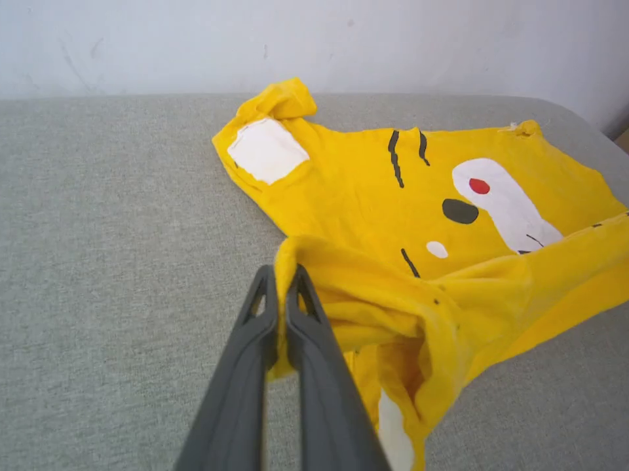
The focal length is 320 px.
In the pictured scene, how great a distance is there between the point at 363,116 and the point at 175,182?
0.763 feet

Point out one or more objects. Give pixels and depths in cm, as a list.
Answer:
- pale wall (137, 40): 39.8 cm

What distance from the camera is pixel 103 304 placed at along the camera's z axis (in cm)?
18.9

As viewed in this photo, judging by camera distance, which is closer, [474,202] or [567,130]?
[474,202]

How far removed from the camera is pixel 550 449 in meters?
0.219

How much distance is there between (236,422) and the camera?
5.6 cm

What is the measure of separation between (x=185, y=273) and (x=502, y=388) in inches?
8.94

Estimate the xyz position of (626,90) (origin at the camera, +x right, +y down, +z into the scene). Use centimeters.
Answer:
(80.1, -37.3, 83.7)

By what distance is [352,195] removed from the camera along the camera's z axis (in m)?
0.281

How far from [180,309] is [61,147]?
0.196 meters

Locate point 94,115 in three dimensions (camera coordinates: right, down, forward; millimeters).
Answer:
(-218, -119, 302)

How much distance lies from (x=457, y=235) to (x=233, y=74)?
0.396 metres

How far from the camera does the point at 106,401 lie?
16.4 centimetres

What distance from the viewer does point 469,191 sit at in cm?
32.4

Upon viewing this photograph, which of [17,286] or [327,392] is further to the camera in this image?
[17,286]

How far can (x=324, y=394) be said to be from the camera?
0.063 metres

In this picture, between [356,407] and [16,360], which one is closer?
[356,407]

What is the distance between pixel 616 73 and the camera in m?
0.772
